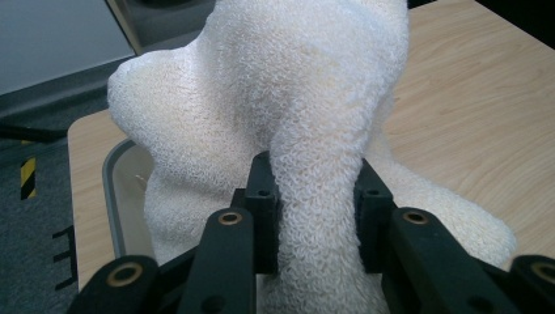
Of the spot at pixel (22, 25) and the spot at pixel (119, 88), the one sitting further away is the spot at pixel (22, 25).
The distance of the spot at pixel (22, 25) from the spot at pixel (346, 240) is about 1502 millimetres.
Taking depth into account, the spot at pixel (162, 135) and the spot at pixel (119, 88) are 36 millimetres apart.
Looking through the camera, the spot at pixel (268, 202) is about 77 millimetres away.
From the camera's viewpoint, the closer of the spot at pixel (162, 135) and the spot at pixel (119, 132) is the spot at pixel (162, 135).
